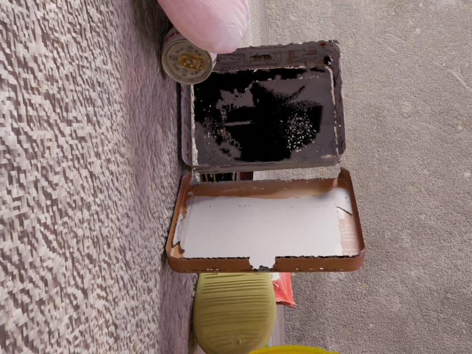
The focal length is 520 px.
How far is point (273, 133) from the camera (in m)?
0.479
